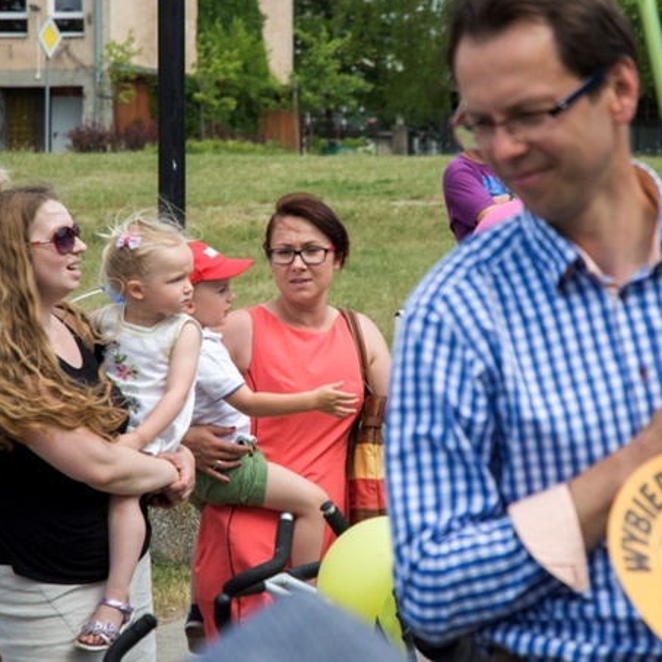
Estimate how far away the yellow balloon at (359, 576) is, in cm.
417.6
